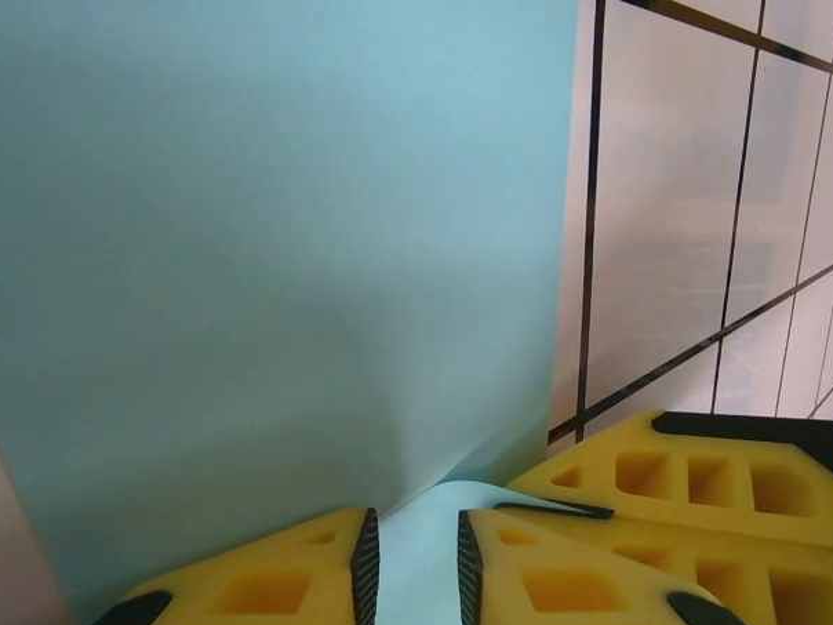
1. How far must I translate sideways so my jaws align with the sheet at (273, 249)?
20 millimetres to the left
